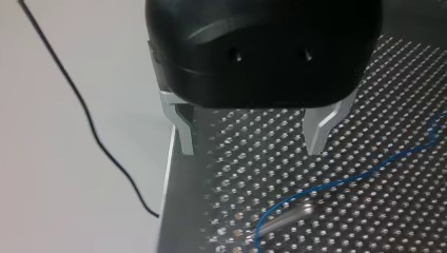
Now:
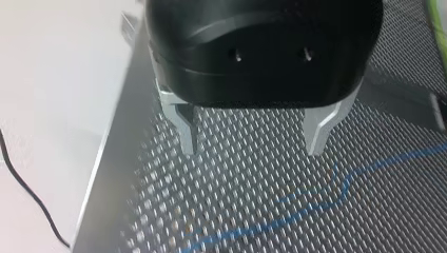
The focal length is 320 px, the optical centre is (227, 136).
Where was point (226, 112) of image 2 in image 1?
hidden
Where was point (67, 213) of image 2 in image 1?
[154, 184]
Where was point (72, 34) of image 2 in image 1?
[128, 11]
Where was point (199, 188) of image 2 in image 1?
[275, 150]
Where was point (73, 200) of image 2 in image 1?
[157, 171]
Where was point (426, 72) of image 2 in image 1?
out of view
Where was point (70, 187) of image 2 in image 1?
[152, 159]
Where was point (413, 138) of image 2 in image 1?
out of view
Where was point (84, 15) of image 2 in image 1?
out of view
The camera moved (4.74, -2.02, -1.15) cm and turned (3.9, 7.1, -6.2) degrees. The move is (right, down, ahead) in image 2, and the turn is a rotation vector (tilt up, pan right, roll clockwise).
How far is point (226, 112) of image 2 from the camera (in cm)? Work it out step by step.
In image 1: hidden, so can't triangulate
Depth ≈ 53.3 cm
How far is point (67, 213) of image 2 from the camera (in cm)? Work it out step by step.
In image 1: (154, 184)
Lens distortion: small
Corrected for the turn = (154, 184) rotated by (-3.9, -7.1, 6.2) degrees = (103, 198)
Shift in x = 103 - 67 = 36 px
Pixels from centre = 103 - 227 = -124 px
Depth = (focal length * move right - pixels from centre * move ahead) / shift = (320 * 4.74 - (-124) * (-1.15)) / 36 = (1516.8 - 142.6) / 36 = 1374.2 / 36 = 38.2 cm
